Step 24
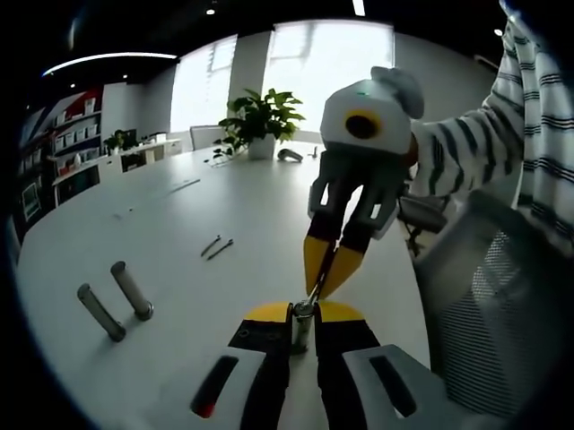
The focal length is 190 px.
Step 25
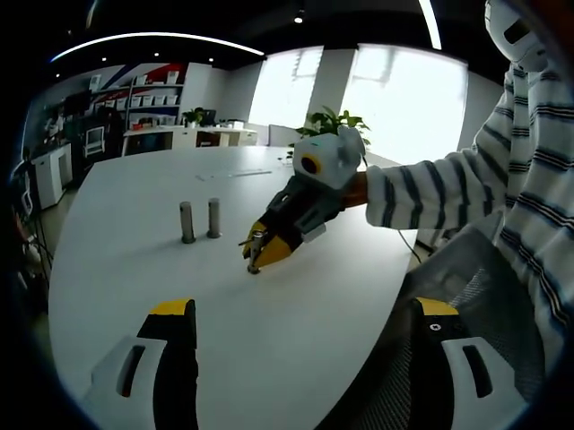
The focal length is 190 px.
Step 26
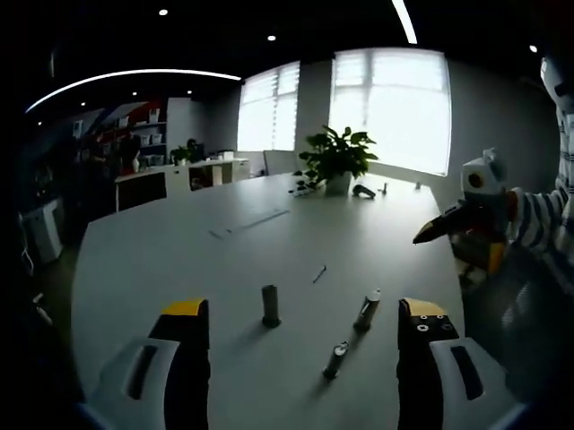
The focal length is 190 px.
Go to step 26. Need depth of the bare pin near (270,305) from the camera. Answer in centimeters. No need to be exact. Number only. 22
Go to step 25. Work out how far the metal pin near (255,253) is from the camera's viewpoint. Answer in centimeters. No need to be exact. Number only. 22
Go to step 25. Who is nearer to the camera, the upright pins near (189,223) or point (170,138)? upright pins near (189,223)
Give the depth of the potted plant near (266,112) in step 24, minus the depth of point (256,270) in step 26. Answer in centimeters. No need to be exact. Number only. 42
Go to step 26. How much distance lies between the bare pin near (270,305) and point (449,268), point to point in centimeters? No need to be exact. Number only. 43
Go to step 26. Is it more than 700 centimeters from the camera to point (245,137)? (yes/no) No.
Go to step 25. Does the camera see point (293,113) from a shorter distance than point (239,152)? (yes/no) No.
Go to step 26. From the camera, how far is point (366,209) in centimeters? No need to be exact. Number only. 76
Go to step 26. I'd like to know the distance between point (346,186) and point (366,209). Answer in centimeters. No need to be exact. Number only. 25
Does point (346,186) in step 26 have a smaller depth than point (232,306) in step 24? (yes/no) No.
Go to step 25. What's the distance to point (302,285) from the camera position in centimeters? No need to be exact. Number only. 25
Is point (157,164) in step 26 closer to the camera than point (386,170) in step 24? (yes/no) No.
